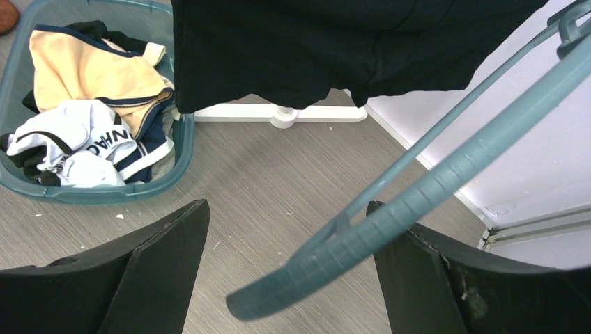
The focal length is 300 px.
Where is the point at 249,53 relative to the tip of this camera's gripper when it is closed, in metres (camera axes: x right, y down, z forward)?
(-0.032, -0.116, 0.100)

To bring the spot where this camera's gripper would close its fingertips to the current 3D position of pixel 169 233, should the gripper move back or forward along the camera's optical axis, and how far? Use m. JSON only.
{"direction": "back", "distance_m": 0.046}

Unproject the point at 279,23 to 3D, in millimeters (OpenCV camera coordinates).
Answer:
(-10, -114, 231)

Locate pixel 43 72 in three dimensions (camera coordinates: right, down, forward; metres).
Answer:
(-0.345, -0.137, 0.415)

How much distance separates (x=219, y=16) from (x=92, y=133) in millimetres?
317

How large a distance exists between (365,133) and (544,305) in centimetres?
63.3

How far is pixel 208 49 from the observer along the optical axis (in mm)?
230

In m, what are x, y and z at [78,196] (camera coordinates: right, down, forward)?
(-0.277, 0.034, 0.388)

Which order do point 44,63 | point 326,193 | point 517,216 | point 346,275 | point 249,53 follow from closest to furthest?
point 249,53, point 44,63, point 346,275, point 326,193, point 517,216

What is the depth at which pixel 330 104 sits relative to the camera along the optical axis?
665 millimetres

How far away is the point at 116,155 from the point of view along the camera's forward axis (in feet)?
1.411

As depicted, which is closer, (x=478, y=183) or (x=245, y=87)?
(x=245, y=87)

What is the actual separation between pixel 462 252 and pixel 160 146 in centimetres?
46.9

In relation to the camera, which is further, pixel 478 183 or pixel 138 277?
pixel 478 183

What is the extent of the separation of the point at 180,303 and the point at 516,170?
667 mm

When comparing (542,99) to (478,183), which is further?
(478,183)

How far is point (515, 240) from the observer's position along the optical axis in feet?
2.087

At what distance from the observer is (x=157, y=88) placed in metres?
0.475

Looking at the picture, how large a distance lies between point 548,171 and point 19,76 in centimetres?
86.9

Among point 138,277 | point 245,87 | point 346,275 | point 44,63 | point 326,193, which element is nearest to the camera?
point 138,277

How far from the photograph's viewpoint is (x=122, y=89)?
0.453 m

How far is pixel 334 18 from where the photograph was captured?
238mm

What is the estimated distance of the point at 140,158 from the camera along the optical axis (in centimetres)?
45.7

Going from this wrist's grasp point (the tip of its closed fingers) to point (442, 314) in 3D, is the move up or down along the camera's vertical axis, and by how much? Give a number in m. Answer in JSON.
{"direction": "down", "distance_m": 0.019}

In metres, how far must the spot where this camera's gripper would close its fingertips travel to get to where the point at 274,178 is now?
0.411

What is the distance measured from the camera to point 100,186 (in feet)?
1.340
